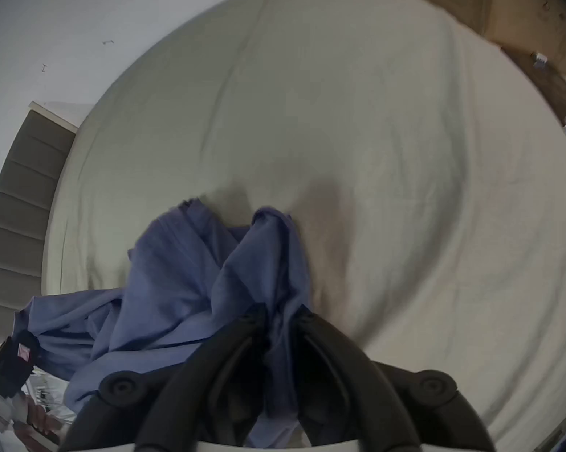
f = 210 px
The spot at pixel <422, 299> from the spot at pixel <415, 153>, distance? I need it in inches.
Answer:
3.8 in.
Camera distance of the spot at pixel <334, 214>? I need it in inches.
Answer:
5.1 in.
How far does the camera sit from the spot at pixel <108, 109>? I need it in inches.
Answer:
14.2 in.
What is the depth value of the spot at pixel <415, 153>? I need it in inches.
Answer:
4.6 in.
Could you estimate how far the spot at pixel <194, 114> is from the camera? I need it in inches.
Answer:
7.6 in.
Is the spot at pixel <425, 150> in excess of 3 in from the lens? Reply YES or NO.
Answer:
YES.
Does the gap between the lens and the spot at pixel <422, 299> exceed 3 in? Reply YES or NO.
Answer:
YES.
i need the depth for the spot at pixel <394, 138>
I need it in inches.
Answer:
4.9 in.
